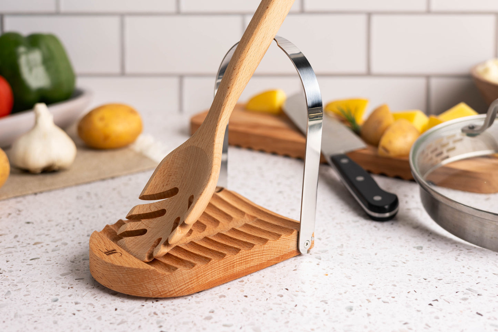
[request] Is the beechwood spoon rest near (221, 225) nearer the camera than the serrated edge cutting board near (295, 141), or is it the reverse?
[reply] beechwood spoon rest
[request] Tell me how far into the scene the chef's knife near (345, 164) sits, measured from the camera. Report lengths in centimetres.
[reply] 70.9
[request] How far does point (331, 214) lie from the point of view of this shot in centimetres?
[reply] 65.6
[request] Estimate how far from the lens the yellow potato near (110, 126) is. Report lengths in centimetres.
[reply] 77.3
